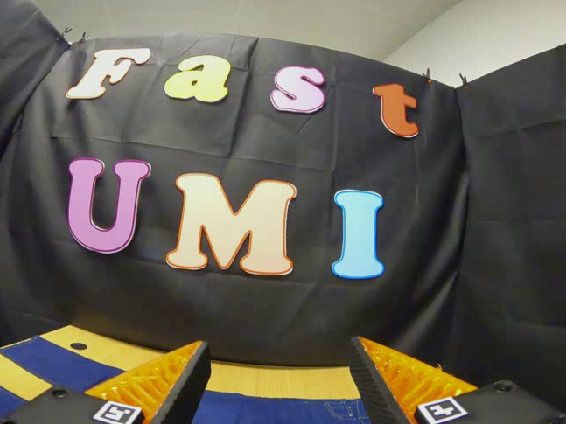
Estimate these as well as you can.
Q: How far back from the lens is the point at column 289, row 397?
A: about 54.0cm
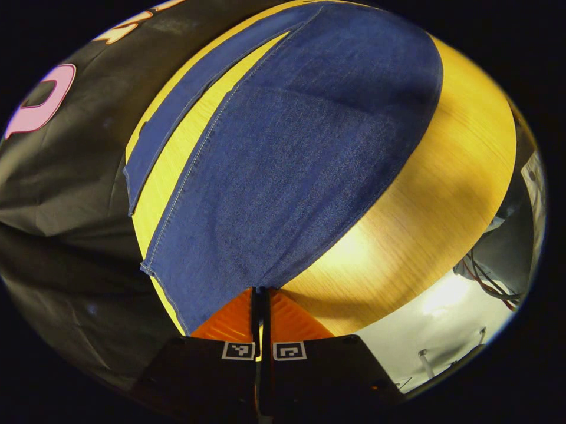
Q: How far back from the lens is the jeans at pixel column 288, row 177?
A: about 13.9cm
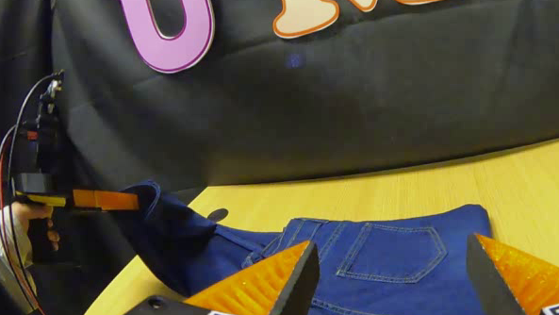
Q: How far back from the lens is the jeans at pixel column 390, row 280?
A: about 31.5cm
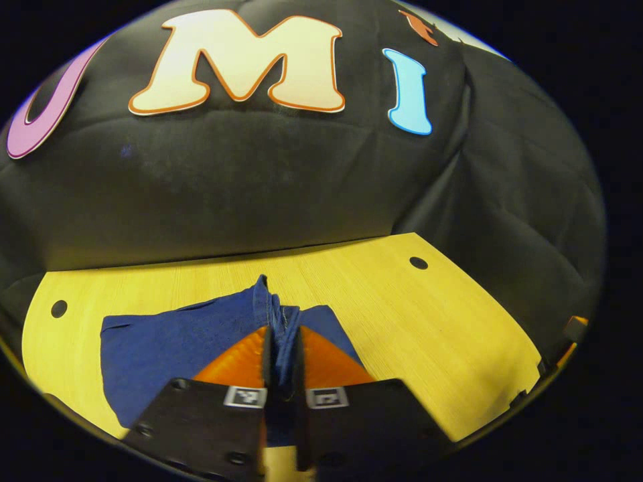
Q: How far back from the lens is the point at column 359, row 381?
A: about 7.0cm
